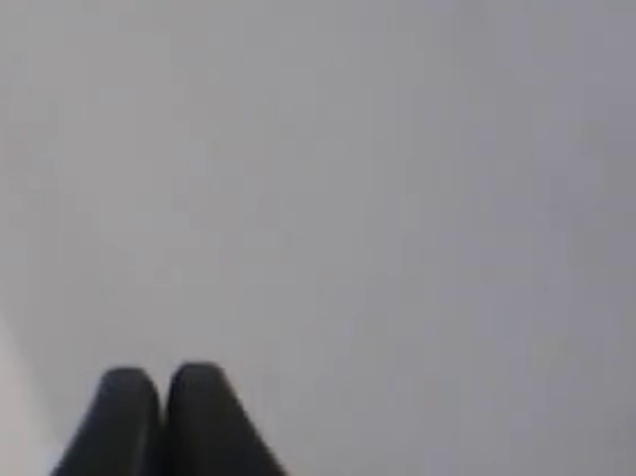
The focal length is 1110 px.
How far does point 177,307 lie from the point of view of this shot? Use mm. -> About 473 millimeters
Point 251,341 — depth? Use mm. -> About 469 millimeters
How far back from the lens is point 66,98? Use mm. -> About 472 millimeters
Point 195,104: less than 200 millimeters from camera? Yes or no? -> No
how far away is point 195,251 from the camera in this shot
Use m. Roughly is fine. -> About 0.47 meters
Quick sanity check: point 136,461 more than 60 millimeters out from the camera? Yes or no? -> Yes
